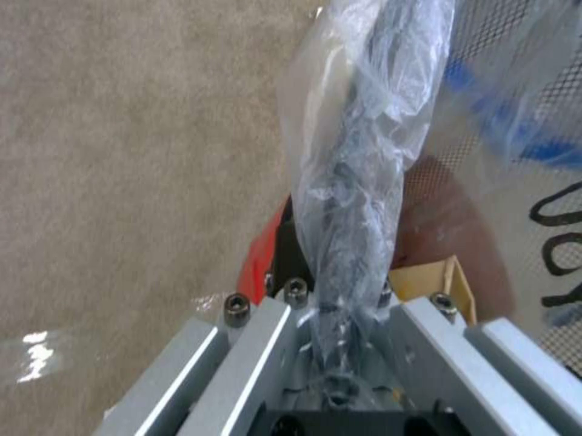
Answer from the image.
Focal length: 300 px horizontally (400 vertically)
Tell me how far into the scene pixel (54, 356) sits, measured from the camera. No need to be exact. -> About 394 mm.
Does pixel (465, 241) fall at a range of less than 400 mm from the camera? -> Yes.
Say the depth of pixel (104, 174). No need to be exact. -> About 473 mm.
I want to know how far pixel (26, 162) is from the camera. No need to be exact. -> About 451 mm.
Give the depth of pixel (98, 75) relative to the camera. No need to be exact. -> About 509 mm.
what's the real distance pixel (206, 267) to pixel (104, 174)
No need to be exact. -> About 197 mm.
